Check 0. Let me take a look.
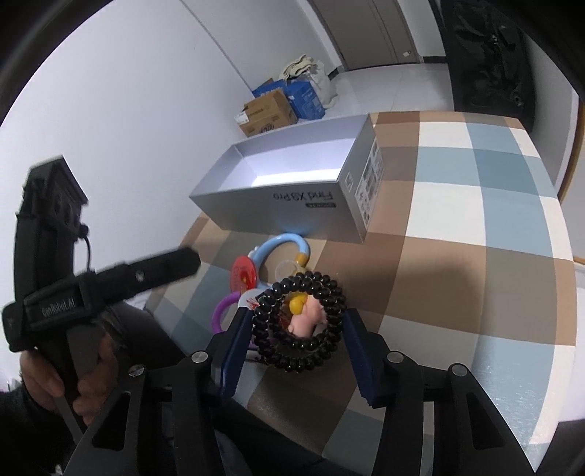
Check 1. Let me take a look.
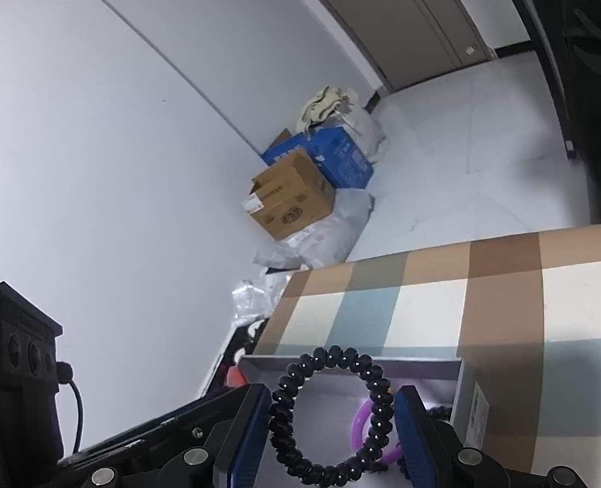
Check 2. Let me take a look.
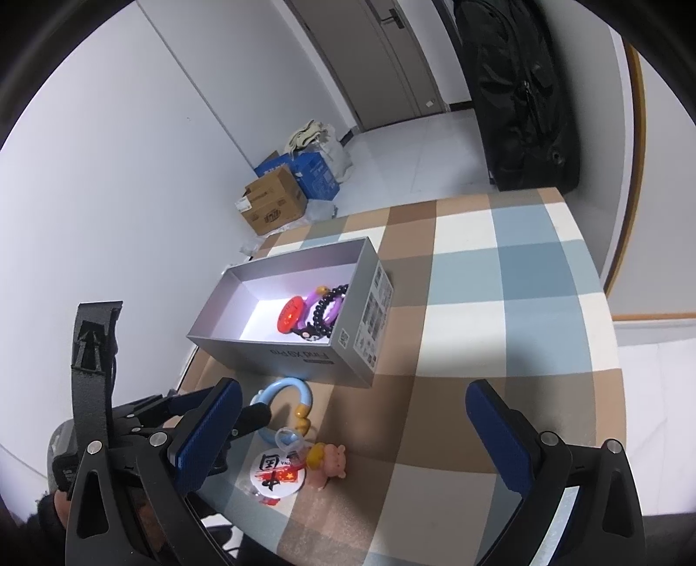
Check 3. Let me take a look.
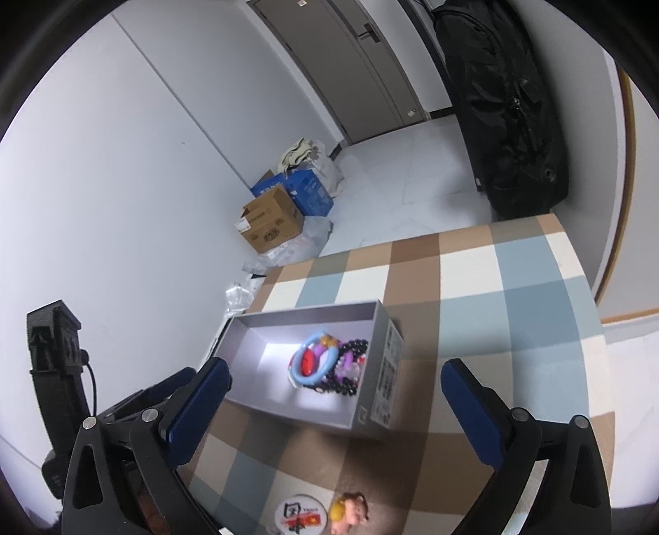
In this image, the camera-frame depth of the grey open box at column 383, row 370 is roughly 17 cm.
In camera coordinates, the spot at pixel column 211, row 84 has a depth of 103 cm.
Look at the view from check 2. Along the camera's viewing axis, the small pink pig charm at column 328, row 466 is 14 cm out.
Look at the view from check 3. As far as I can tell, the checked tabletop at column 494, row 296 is 20 cm from the camera.
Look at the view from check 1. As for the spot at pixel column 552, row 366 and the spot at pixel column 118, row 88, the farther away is the spot at pixel column 118, row 88.
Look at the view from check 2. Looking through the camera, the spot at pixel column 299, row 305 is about 26 cm away.
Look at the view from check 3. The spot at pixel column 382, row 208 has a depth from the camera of 121 cm.
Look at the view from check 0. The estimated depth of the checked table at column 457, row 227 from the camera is 14 cm.
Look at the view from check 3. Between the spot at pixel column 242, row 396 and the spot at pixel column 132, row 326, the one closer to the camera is the spot at pixel column 242, row 396.
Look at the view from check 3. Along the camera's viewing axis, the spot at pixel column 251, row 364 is 29 cm out.
